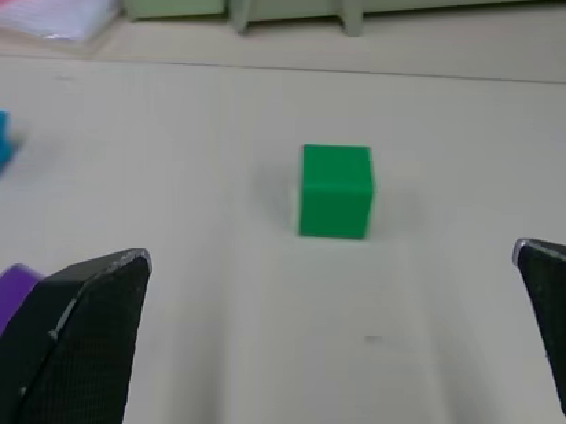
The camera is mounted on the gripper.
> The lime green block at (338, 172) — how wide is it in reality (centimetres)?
2.7 cm
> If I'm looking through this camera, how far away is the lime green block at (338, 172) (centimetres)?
21.0 cm
